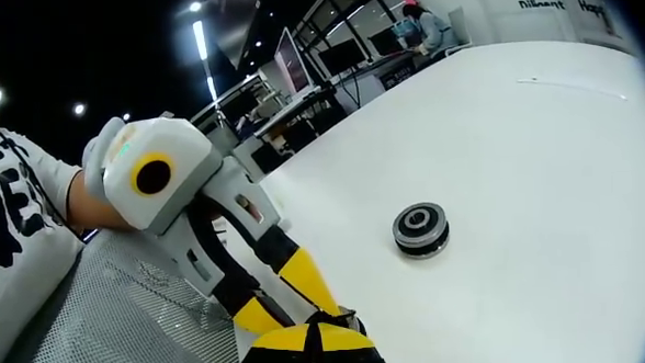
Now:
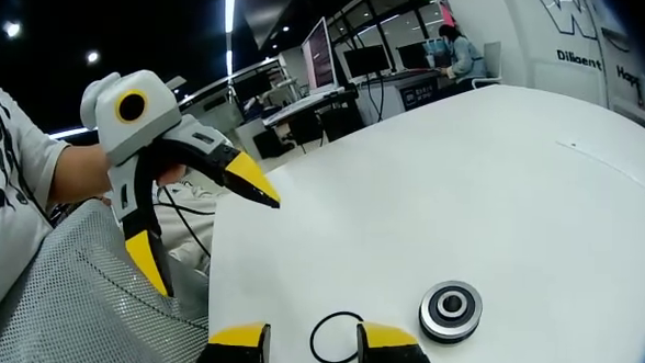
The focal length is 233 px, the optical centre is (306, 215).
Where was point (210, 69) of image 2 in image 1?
[194, 99]
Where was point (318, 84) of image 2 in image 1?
[297, 89]
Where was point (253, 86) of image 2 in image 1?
[240, 105]
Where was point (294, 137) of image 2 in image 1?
[291, 146]
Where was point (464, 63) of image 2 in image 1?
[433, 36]
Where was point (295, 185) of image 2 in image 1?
[291, 179]
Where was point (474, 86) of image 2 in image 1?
[447, 55]
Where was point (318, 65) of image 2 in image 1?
[293, 71]
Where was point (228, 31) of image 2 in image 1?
[204, 58]
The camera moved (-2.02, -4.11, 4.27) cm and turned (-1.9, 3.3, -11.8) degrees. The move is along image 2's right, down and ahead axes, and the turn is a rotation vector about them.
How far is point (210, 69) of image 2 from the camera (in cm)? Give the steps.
Same point in image 1: (194, 99)
Lens distortion: too large to triangulate
Depth by eye ≈ 346.6 cm
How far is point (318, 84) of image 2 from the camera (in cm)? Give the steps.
Same point in image 1: (297, 89)
Lens distortion: too large to triangulate
Depth by eye ≈ 71.7 cm
